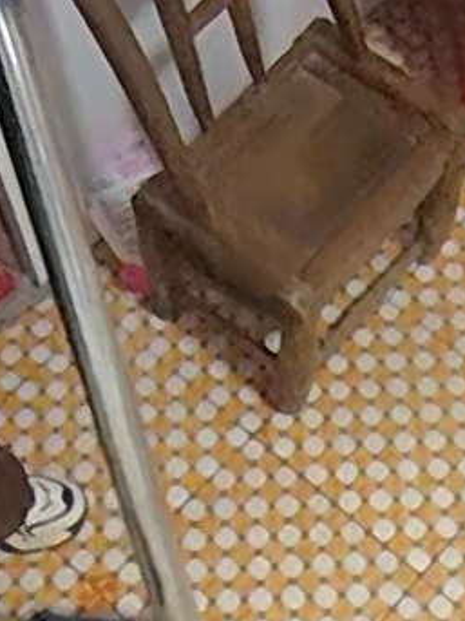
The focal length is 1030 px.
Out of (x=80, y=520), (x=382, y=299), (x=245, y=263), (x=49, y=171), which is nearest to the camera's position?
(x=49, y=171)

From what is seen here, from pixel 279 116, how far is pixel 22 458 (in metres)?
0.58

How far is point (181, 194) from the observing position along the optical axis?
128.8cm

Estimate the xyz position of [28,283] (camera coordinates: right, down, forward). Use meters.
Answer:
(-0.313, -0.040, 1.602)

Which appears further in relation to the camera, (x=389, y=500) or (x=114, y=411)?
(x=389, y=500)

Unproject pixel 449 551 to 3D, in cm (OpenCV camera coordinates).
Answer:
(30.0, 33.2, 139.3)

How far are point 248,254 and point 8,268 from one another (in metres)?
0.49

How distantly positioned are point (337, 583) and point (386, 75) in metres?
0.69

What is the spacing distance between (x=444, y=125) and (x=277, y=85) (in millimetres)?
231

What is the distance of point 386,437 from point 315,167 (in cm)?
39.9

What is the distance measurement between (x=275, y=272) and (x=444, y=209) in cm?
46.0

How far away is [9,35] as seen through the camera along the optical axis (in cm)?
47.5

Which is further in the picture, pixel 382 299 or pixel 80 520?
pixel 382 299

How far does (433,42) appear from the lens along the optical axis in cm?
177.1

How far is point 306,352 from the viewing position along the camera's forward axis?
1.32m

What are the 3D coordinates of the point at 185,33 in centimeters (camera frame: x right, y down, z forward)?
(-5.5, -32.7, 126.1)

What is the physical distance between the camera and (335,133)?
1.40 meters

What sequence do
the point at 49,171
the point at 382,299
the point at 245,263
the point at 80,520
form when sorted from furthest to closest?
the point at 382,299, the point at 80,520, the point at 245,263, the point at 49,171

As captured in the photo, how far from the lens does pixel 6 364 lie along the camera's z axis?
5.134ft

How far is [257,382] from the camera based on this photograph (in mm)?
1524

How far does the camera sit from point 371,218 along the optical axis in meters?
1.39

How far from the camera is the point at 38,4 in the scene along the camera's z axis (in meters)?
1.47

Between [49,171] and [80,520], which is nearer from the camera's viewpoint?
[49,171]
